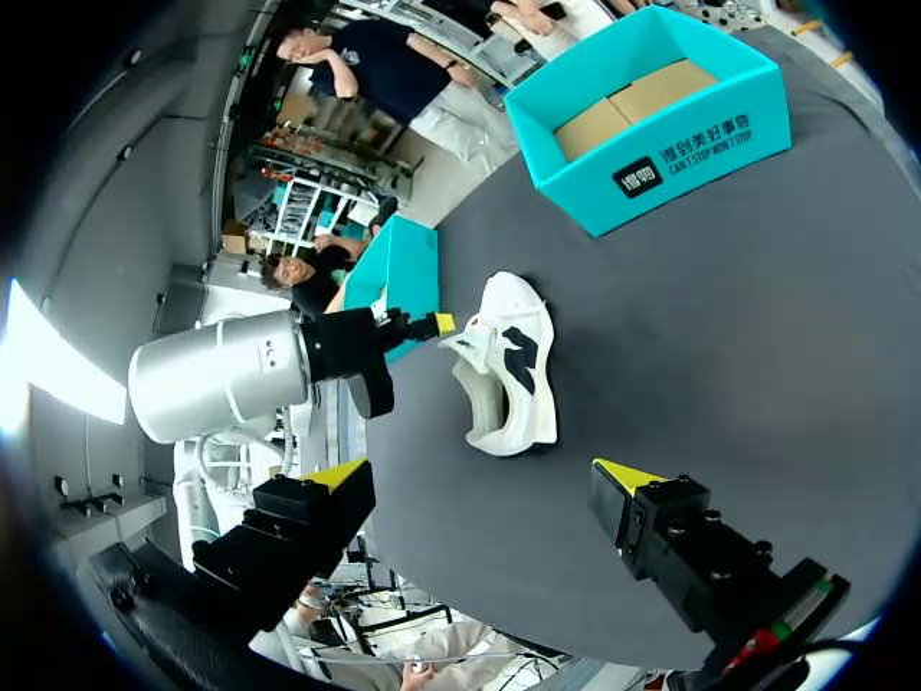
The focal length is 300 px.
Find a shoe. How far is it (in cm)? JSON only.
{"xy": [504, 344], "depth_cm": 41.0}
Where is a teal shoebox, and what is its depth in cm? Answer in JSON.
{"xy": [397, 267], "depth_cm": 64.9}
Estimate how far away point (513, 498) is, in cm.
45.2
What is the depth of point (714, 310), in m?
0.27
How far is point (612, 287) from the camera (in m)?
0.38
